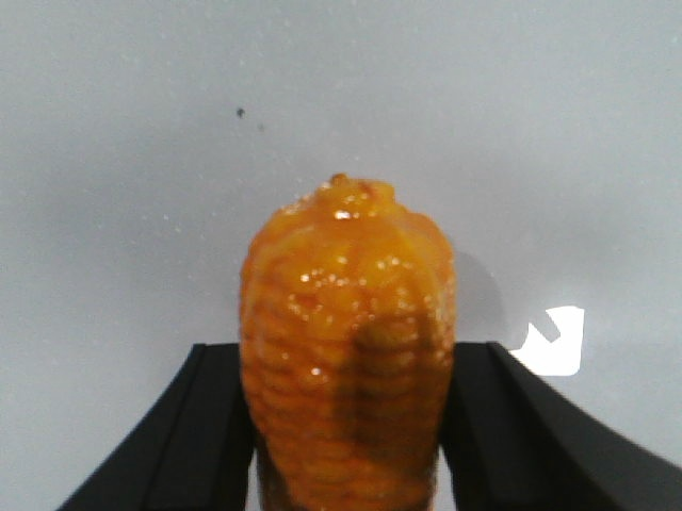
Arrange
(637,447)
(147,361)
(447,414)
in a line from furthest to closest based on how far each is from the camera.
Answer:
(147,361) > (447,414) > (637,447)

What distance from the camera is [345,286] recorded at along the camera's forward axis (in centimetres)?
8.5

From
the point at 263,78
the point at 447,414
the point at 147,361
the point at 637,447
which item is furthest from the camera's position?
the point at 147,361

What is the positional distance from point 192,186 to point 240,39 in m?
0.04

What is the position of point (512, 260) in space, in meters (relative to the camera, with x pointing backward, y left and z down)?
(-0.127, -0.042, 0.004)

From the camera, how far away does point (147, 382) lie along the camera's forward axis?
149 millimetres

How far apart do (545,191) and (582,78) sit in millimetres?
25

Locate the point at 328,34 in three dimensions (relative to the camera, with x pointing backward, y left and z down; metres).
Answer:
(-0.119, 0.002, -0.047)

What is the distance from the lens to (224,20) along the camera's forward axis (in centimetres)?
12.1

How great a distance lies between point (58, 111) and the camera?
5.18 inches

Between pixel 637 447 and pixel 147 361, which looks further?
pixel 147 361

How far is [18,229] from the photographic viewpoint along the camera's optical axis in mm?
142

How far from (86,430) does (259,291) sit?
3.97 inches

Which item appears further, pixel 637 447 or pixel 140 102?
pixel 140 102

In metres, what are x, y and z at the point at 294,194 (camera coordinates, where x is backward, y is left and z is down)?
(-0.130, 0.011, -0.012)

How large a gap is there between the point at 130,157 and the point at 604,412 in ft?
0.45

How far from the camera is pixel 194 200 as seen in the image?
13.3 cm

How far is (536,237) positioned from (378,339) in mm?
59

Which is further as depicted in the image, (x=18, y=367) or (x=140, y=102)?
(x=18, y=367)

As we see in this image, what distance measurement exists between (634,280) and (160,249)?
0.12 metres

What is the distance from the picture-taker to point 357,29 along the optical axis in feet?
0.39

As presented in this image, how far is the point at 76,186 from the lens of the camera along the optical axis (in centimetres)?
13.6

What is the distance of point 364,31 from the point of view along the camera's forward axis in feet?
0.39
